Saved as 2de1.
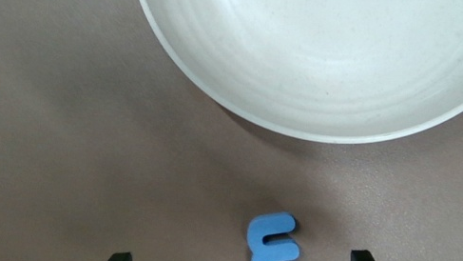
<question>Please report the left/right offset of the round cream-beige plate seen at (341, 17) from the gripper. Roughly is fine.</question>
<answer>right by 5 cm</answer>
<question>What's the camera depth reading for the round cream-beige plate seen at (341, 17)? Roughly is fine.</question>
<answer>18 cm</answer>
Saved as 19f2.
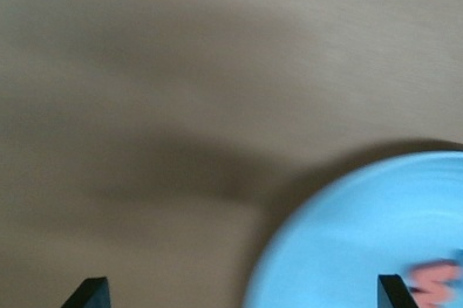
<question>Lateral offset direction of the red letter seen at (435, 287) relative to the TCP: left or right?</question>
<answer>right</answer>
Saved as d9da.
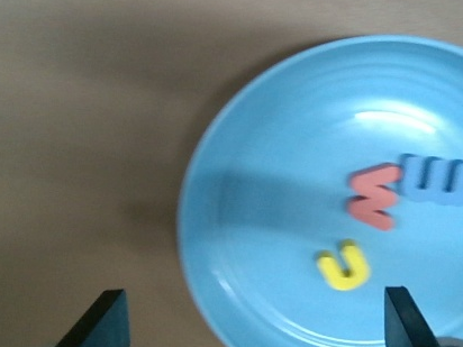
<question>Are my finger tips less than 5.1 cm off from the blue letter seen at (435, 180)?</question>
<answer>no</answer>
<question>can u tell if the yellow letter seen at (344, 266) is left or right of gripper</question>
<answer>right</answer>
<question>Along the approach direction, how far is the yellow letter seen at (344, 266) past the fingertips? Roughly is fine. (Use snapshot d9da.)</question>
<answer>8 cm</answer>
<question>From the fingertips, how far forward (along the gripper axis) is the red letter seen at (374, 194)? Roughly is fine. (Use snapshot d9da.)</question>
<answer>7 cm</answer>
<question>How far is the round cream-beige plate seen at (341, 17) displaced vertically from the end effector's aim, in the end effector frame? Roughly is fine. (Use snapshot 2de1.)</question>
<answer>up by 11 cm</answer>
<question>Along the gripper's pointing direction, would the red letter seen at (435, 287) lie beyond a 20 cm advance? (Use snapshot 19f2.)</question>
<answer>no</answer>
